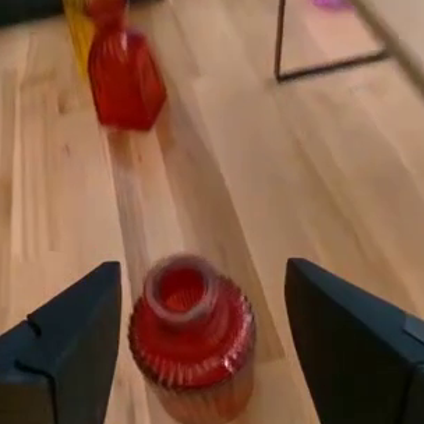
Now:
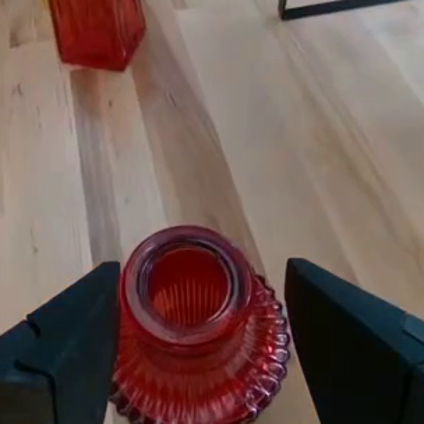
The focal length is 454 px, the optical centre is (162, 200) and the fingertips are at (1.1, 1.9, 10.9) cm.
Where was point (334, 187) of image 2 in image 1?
[317, 221]
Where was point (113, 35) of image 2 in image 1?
[141, 105]
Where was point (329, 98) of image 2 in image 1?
[316, 148]
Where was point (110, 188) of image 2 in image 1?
[142, 227]
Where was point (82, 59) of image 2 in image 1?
[117, 124]
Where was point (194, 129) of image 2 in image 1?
[206, 176]
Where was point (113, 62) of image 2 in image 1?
[141, 125]
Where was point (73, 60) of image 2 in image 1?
[110, 125]
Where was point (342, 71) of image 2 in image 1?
[327, 125]
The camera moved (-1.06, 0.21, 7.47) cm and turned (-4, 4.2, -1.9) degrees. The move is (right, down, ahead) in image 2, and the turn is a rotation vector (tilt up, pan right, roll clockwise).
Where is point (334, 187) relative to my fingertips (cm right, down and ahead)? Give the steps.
Match in image 1: (317, 221)
Lens distortion: small
Without the rotation = (317, 221) rotated by (4, -4.2, 1.9) degrees = (280, 194)
Disparity in x = 280 - 334 = -54 px
Pixels from centre = 280 - 162 = 118 px
Depth = (focal length * move right - pixels from centre * move ahead) / disparity = (454 * (-1.06) - 118 * 7.47) / (-54) = (-481.24 - 881.46) / (-54) = -1362.7 / (-54) = 25.2 cm
Right of the camera = (x - centre x) * depth / focal length = (334 - 162) * 25.2 / 454 = 9.5 cm
Down from the camera = (y - centre y) * depth / focal length = (187 - 200) * 25.2 / 454 = -0.7 cm
Offset = (right, down, depth) - fingertips = (9.5, -0.7, 25.2) - (1.1, 1.9, 10.9) = (8.4, -2.6, 14.3) cm
Between the fingers? no
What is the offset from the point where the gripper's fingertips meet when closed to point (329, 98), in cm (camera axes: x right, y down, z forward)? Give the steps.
Match in image 1: (316, 148)
Lens distortion: small
Without the rotation = (316, 148) rotated by (4, -4.2, 1.9) degrees = (283, 122)
Disparity in x = 283 - 329 = -46 px
Pixels from centre = 283 - 162 = 121 px
Depth = (focal length * move right - pixels from centre * move ahead) / disparity = (454 * (-1.06) - 121 * 7.47) / (-46) = (-481.24 - 903.87) / (-46) = -1385.11 / (-46) = 30.1 cm
Right of the camera = (x - centre x) * depth / focal length = (329 - 162) * 30.1 / 454 = 11.1 cm
Down from the camera = (y - centre y) * depth / focal length = (98 - 200) * 30.1 / 454 = -6.8 cm
Offset = (right, down, depth) - fingertips = (11.1, -6.8, 30.1) - (1.1, 1.9, 10.9) = (10.0, -8.7, 19.2) cm
Between the fingers? no
